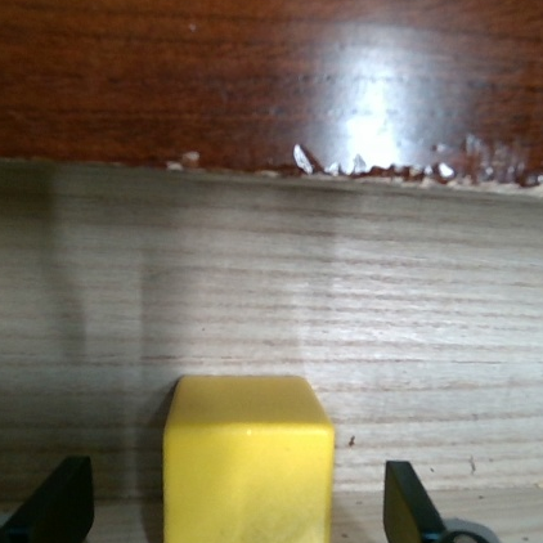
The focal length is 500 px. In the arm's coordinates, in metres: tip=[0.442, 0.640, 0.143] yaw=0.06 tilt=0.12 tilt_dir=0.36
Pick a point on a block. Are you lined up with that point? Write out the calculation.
Block: at (248, 475)
Where the gripper would land: (243, 472)
Gap right in the image ≈ 0.000 m
Gap up in the image ≈ 0.008 m
Image right, in the arm's axes = (cos(yaw), sin(yaw)) = (cos(0.06), sin(0.06)) = (0.998, 0.060)
Image up, in the arm's axes = (-sin(yaw), cos(yaw)) = (-0.060, 0.998)
Move = gap right × image right + gap up × image up = 0.000 × (0.998, 0.060) + 0.008 × (-0.060, 0.998) = (0.000, 0.008) m
Target = tip + move = (0.442, 0.640) + (0.000, 0.008) = (0.442, 0.648) m
Distance to move = √(0.000² + 0.008²) = 0.008 m
Lined up (within 0.02 m)? 0.008 < 0.02, so yes
